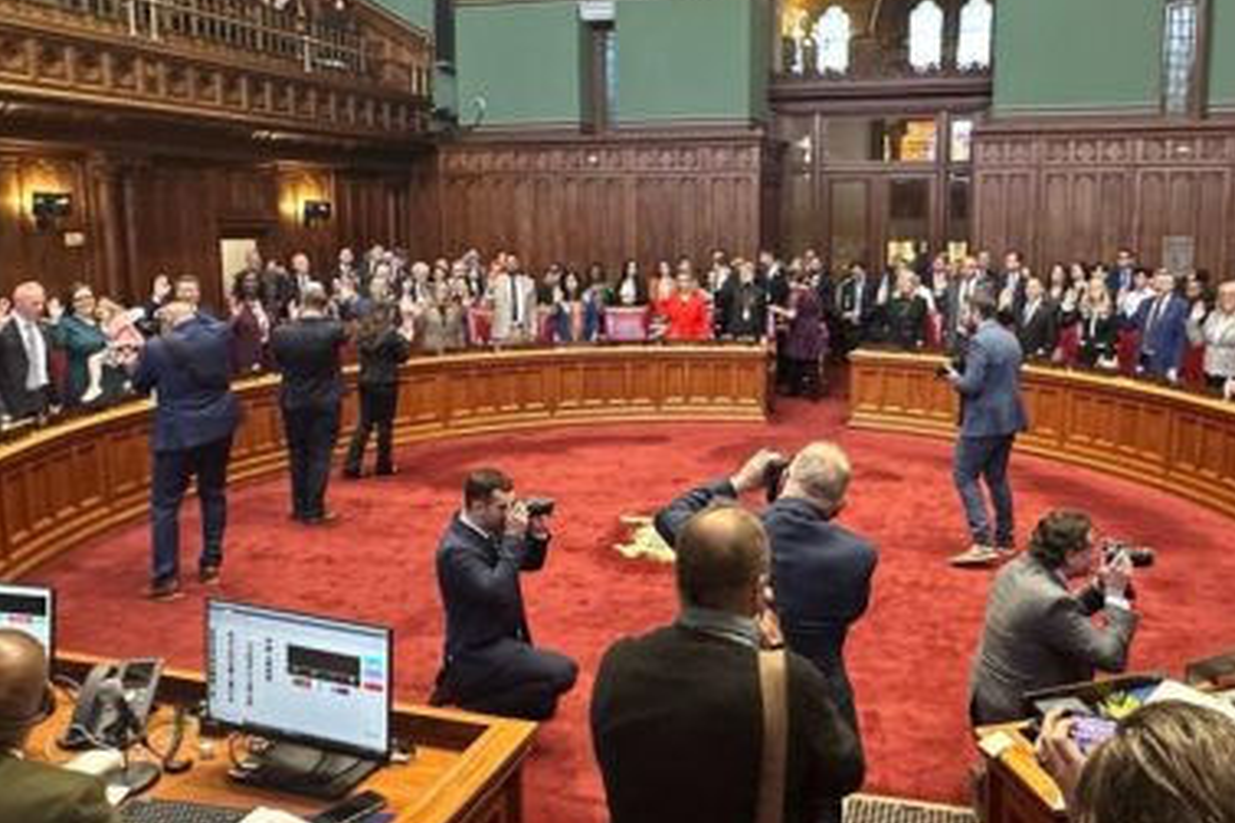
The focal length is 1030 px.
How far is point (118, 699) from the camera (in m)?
2.729
